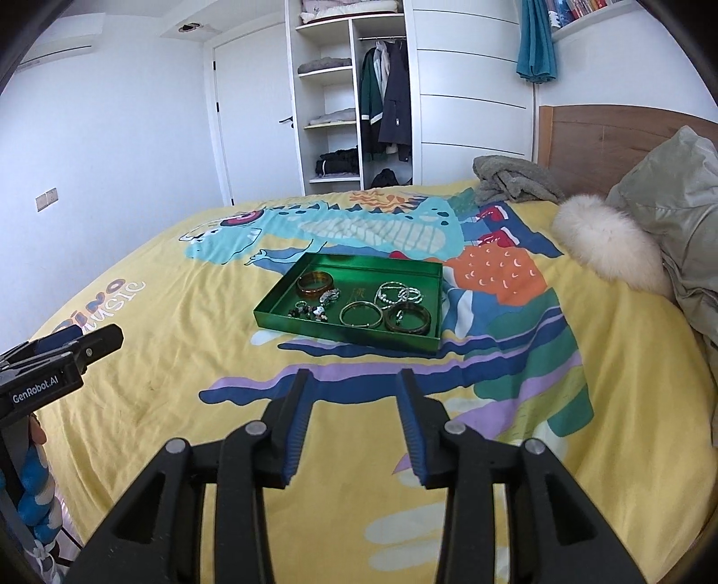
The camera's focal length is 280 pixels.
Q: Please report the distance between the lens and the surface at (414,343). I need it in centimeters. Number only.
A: 38.2
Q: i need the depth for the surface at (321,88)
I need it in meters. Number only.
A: 1.629
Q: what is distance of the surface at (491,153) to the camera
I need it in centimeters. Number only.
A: 129.1
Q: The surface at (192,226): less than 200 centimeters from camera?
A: yep
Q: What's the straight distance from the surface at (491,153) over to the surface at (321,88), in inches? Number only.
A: 53.2
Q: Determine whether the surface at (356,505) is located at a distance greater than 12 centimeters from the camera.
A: yep
